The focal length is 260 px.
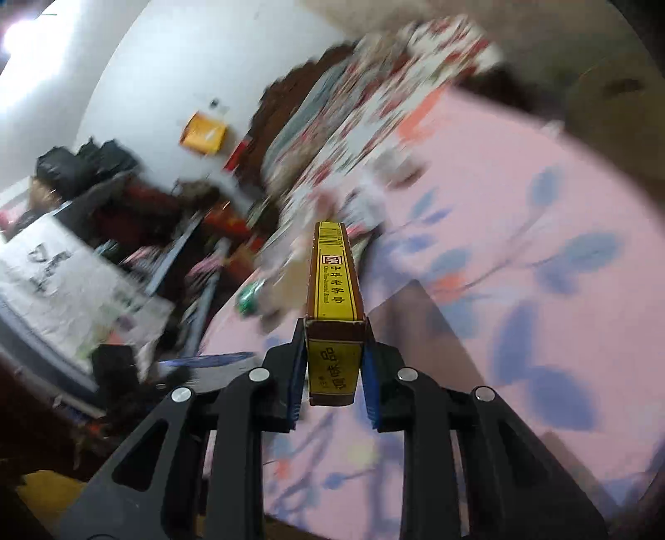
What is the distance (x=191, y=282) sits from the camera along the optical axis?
1749mm

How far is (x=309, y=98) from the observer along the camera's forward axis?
1.844 meters

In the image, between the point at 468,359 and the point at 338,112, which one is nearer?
the point at 468,359

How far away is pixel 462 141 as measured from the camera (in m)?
0.240

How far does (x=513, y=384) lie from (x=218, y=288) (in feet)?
6.633

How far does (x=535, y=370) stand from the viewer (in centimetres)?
9.4

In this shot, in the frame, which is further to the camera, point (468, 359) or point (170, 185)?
point (170, 185)

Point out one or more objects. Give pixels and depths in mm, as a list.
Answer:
- yellow box [333,291]: 112 mm

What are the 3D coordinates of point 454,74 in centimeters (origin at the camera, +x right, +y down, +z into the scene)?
(33.9, -53.1, 49.4)

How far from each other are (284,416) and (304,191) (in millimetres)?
1147

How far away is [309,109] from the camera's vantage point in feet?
5.919

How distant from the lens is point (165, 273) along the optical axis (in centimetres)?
153.8

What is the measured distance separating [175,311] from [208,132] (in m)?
1.701

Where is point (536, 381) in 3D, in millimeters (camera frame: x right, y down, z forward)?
(105, 59, 90)

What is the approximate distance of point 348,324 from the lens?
0.094m

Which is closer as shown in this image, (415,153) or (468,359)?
(468,359)

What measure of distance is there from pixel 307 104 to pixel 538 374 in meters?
2.254

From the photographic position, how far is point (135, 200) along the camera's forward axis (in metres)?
1.636
